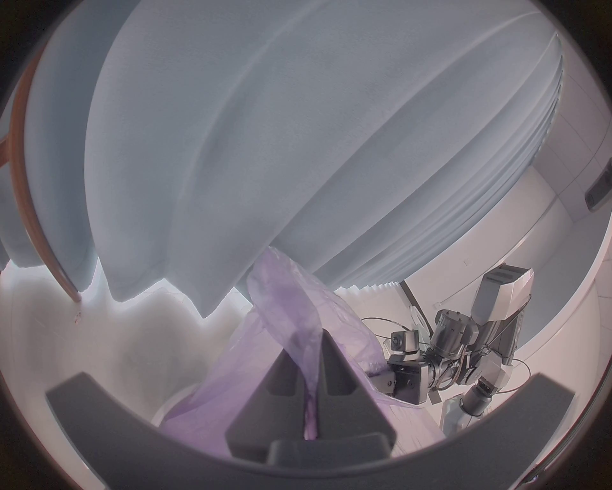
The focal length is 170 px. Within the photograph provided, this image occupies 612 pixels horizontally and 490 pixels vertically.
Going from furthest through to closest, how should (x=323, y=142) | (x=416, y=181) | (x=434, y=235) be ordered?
(x=434, y=235), (x=416, y=181), (x=323, y=142)

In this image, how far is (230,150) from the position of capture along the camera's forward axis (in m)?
0.174

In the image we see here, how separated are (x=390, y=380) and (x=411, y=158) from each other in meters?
0.331

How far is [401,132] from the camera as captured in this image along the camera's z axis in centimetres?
21.4

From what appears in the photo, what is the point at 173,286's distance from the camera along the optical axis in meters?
0.367

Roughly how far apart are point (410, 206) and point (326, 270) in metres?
0.321

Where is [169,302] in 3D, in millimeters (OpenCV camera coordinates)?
(-363, 151, 343)

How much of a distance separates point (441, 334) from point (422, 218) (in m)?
0.325

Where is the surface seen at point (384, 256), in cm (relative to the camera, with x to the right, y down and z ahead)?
(31.4, 4.2, 63.1)

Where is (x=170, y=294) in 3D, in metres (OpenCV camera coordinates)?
(-0.369, 0.133, 0.355)

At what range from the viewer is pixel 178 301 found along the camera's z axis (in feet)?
1.193

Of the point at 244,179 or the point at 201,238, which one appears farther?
the point at 201,238

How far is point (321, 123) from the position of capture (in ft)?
0.466

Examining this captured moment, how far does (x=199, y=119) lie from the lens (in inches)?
5.24

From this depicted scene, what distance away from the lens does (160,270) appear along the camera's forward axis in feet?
1.006

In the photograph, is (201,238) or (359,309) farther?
(359,309)

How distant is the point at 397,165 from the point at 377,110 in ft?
0.470

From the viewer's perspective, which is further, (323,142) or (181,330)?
(181,330)

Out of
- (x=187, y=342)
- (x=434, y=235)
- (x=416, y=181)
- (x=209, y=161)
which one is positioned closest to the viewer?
(x=209, y=161)

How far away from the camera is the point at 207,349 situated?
1.135 feet

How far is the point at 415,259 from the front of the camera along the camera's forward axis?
1.098m

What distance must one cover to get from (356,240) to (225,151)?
0.400 meters

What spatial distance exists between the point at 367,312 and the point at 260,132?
1121 millimetres
